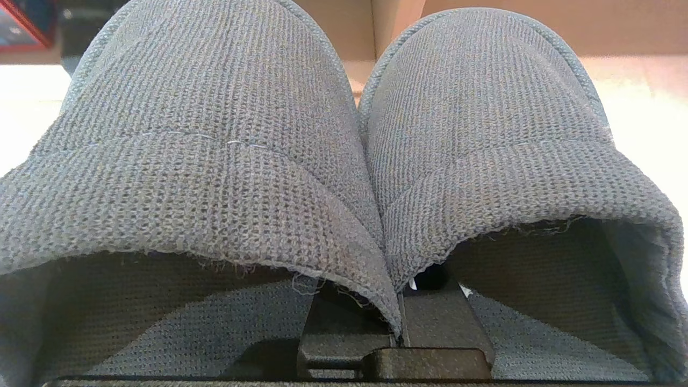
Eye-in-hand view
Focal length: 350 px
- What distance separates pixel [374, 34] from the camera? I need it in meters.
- about 0.677 m
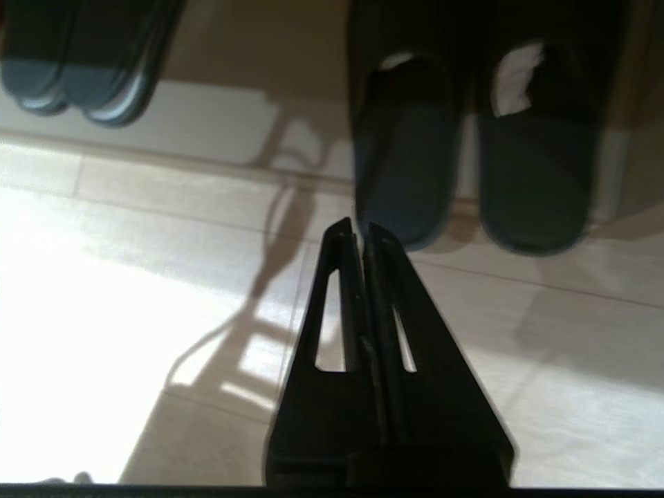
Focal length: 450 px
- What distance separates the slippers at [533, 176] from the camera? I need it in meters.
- about 0.332 m
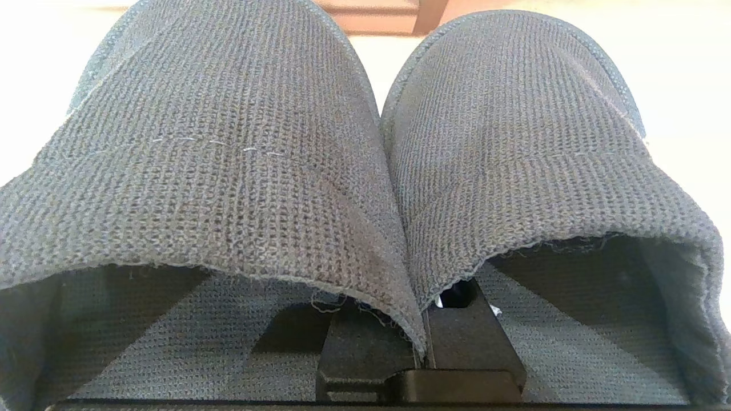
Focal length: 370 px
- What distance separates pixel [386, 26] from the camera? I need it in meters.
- about 0.572 m
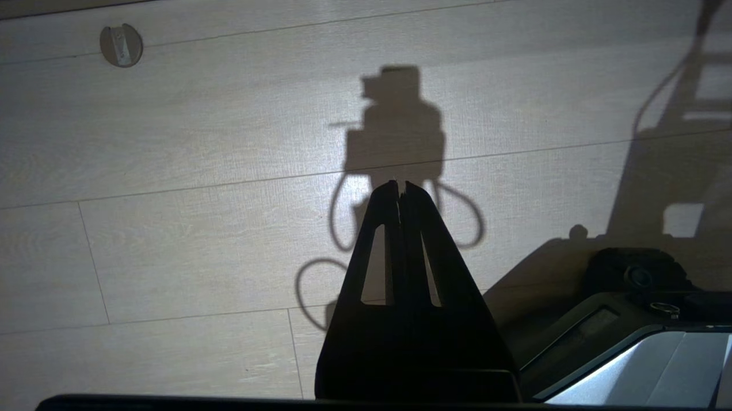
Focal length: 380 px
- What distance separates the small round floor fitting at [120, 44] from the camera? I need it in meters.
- about 0.506 m
